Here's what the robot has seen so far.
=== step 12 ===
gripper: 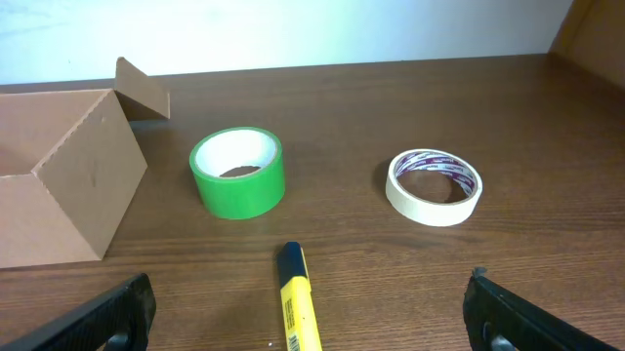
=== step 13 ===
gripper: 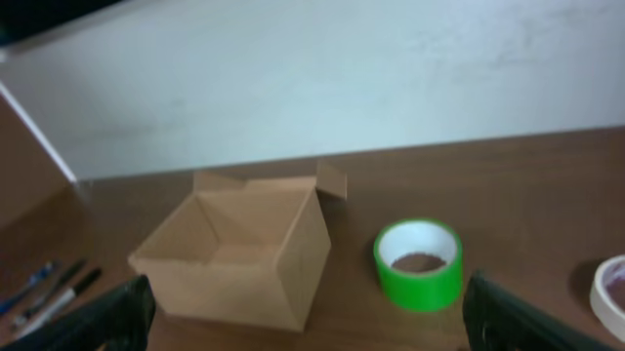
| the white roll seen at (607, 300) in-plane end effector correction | right 247 millimeters, down 133 millimeters |
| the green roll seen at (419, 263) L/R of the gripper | right |
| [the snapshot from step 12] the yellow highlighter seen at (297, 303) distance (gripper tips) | 142 millimeters |
